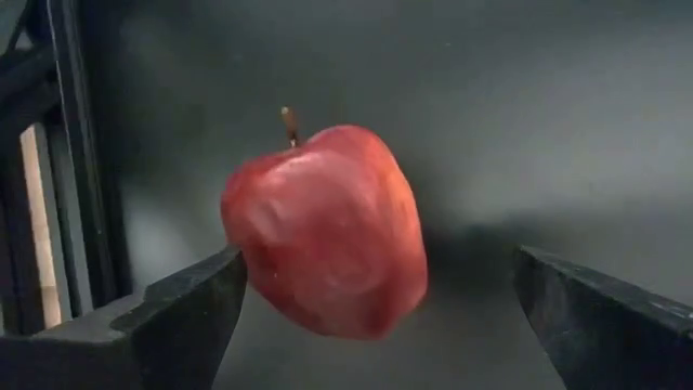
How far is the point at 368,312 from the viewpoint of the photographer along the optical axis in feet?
0.382

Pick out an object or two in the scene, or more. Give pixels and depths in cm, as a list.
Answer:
- red apple [324,234]: 11.3 cm

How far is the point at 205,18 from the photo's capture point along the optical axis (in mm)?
180

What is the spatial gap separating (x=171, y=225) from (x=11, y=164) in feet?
0.283

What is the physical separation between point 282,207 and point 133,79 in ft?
0.457

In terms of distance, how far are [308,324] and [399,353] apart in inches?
2.71

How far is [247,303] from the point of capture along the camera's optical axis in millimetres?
184

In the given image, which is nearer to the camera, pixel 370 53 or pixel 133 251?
pixel 370 53

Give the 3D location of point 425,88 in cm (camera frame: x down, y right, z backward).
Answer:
(-5.1, 3.5, -16.2)

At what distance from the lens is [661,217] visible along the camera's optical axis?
0.147 m

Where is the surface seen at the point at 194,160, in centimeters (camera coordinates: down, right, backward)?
(-2.0, -8.2, -18.6)

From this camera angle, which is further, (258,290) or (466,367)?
(466,367)

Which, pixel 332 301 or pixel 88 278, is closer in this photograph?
pixel 332 301

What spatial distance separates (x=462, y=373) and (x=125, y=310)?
152mm

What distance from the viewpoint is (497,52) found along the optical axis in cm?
15.6

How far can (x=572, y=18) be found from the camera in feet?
0.490

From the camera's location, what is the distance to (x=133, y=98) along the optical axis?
0.190 metres

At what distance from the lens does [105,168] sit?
0.189 meters
